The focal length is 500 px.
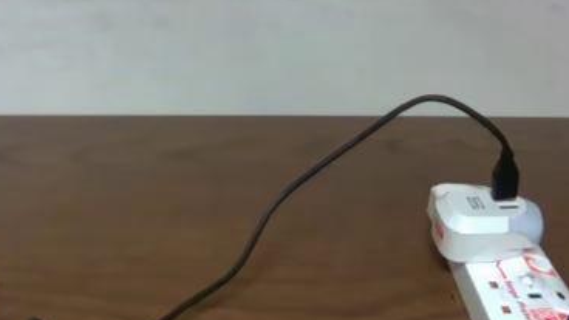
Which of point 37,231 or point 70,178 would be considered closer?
point 37,231

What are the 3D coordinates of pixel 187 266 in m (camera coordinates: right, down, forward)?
(-0.073, 0.081, 0.377)

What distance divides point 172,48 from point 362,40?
0.720 ft

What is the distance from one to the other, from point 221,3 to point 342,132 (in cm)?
19.5

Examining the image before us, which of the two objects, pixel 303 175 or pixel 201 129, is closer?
pixel 303 175

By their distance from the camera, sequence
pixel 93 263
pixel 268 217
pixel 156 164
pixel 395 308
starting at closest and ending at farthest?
1. pixel 395 308
2. pixel 93 263
3. pixel 268 217
4. pixel 156 164

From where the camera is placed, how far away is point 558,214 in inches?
16.42

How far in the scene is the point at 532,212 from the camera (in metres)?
0.33

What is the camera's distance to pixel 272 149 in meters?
0.55

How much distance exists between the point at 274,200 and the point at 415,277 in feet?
0.50

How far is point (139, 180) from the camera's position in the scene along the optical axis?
0.50 m

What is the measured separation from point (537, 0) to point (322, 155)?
295 mm

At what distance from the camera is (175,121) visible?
2.046 ft

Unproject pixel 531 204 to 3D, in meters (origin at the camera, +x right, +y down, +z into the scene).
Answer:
(0.168, 0.031, 0.335)

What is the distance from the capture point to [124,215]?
1.449ft

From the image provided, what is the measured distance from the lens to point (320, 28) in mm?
578

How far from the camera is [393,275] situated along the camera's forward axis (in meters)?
0.36

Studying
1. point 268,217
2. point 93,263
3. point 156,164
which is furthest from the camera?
point 156,164

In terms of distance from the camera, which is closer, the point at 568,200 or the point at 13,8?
the point at 568,200

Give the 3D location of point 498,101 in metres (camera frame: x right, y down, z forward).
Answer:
(0.263, -0.071, 0.612)

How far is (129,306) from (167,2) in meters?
0.36

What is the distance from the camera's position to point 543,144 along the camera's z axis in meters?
0.54

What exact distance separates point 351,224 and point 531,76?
0.34 metres
